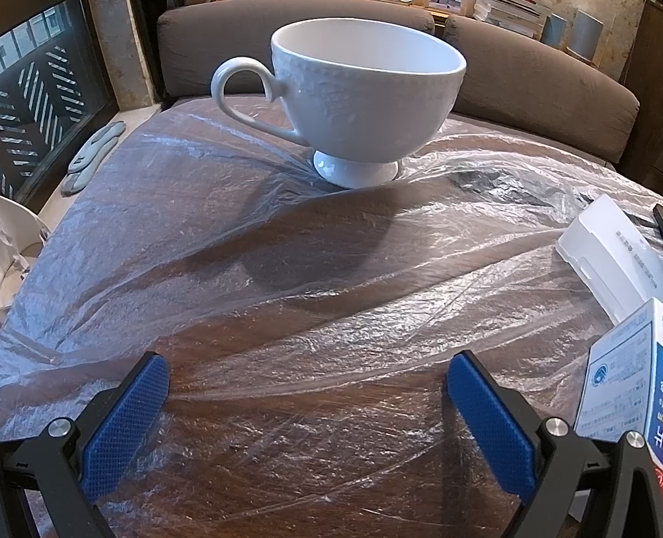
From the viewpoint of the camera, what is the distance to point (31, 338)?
4.02 inches

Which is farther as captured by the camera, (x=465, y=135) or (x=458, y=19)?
(x=458, y=19)

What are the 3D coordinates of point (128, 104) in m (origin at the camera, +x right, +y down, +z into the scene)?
(-0.758, -0.630, 0.996)

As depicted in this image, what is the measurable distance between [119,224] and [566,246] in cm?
23.1

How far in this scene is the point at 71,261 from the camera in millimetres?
127

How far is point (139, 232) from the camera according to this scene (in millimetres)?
139

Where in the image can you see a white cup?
(354,96)

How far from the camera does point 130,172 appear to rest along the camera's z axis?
6.38 inches

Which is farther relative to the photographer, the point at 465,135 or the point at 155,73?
the point at 155,73

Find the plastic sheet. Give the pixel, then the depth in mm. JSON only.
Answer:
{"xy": [310, 293], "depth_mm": 127}

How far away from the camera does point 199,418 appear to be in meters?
0.098

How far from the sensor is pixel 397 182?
0.165m

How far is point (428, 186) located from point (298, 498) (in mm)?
150

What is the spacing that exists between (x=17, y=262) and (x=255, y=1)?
1068 mm

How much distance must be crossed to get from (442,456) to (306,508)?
4.7 cm

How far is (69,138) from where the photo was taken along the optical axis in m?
0.843

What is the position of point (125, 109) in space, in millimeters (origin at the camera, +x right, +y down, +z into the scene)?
(-775, -616, 1011)

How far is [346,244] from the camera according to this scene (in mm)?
141

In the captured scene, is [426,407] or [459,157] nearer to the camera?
[426,407]
